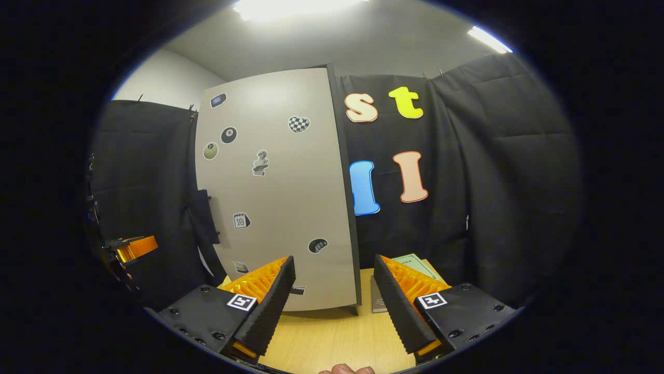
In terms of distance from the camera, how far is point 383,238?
85.1 cm

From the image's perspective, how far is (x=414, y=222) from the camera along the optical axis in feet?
2.767

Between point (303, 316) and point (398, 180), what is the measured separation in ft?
2.790

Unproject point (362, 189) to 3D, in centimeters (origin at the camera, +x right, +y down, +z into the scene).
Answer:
(15.0, -0.6, 82.6)

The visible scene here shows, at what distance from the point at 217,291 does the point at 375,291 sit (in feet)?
2.331

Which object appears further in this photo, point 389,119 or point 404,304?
point 389,119

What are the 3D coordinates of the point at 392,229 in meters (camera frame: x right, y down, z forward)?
(0.326, 0.239, 0.850)

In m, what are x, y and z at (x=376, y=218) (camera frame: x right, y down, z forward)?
(0.231, 0.168, 0.844)

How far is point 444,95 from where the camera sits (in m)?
0.696

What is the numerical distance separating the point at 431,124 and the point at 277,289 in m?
1.089

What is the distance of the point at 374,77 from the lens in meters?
0.812

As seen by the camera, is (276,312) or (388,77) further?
(388,77)

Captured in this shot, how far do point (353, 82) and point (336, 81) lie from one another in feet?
0.324

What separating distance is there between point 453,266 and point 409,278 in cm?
101.1

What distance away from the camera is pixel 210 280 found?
615 millimetres

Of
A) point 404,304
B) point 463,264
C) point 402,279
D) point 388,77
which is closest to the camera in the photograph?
point 404,304

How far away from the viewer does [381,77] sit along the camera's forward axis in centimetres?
81.2

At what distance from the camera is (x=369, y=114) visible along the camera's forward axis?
0.818 metres

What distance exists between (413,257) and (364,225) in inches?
12.51

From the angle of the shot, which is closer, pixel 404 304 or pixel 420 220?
pixel 404 304

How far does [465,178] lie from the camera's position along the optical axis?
0.670 m

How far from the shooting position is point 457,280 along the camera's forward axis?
653mm

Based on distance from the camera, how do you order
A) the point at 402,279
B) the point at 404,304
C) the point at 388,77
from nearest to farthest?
the point at 404,304
the point at 402,279
the point at 388,77
